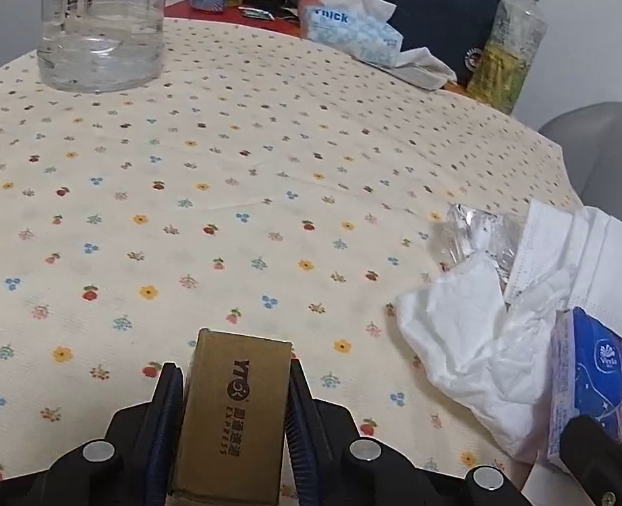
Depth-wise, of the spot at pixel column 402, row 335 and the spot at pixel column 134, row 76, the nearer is the spot at pixel column 402, row 335.
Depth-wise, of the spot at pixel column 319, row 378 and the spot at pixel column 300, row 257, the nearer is the spot at pixel column 319, row 378.
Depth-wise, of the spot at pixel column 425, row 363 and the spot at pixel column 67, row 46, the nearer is the spot at pixel column 425, row 363.
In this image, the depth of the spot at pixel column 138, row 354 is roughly 149 millimeters.
